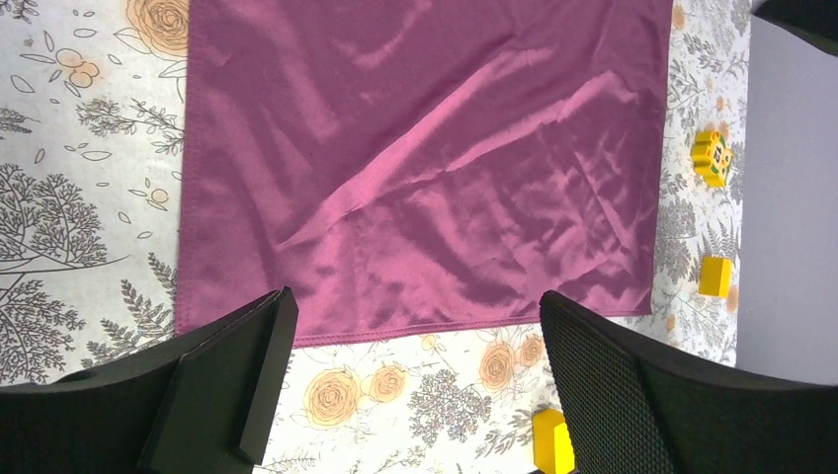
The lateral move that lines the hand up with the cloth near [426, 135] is 0.6 cm to the right.
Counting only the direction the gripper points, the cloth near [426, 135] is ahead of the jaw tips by 17.5 cm.
